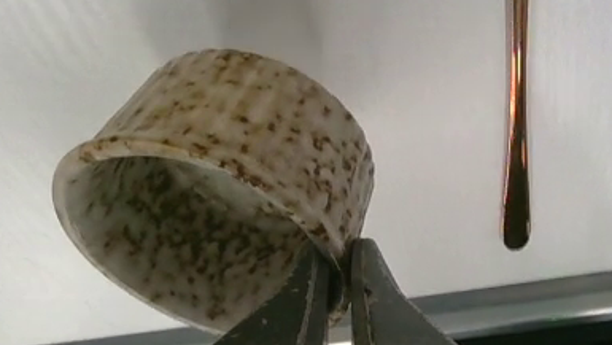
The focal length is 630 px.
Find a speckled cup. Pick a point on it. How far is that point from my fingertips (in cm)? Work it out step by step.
Where the fingertips would meet: pixel (341, 245), depth ≈ 14.9 cm
Speckled cup: pixel (232, 162), depth ≈ 11.8 cm
Ahead = object depth - fingertip depth = 11.8 - 14.9 = -3.1 cm
Right of the fingertips ≈ -2.0 cm
Down from the fingertips ≈ -2.0 cm
Distance = √(ahead² + right² + down²) = √((-3.1)² + (-2.0)² + (-2.0)²) = 4.2 cm
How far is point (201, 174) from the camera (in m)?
0.172
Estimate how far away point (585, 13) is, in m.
0.185
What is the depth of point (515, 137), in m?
0.216
